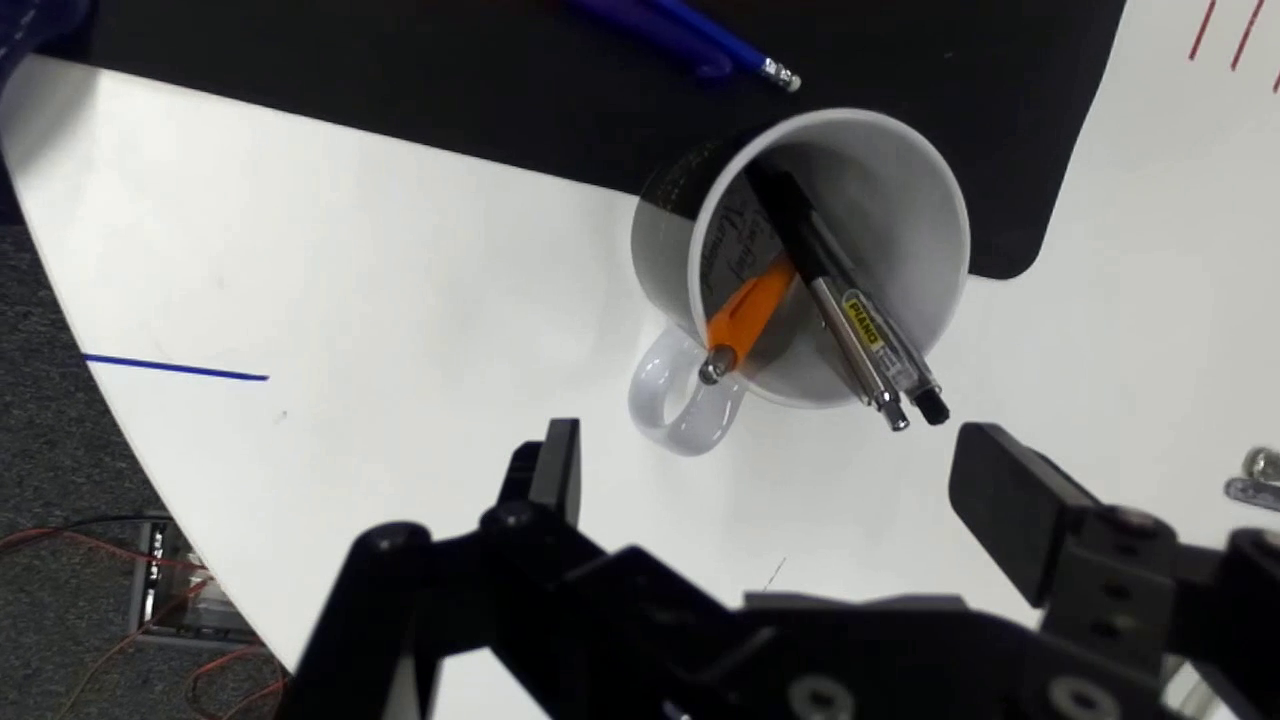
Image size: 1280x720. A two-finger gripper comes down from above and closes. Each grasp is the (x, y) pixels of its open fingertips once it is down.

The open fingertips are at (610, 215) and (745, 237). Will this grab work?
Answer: Yes

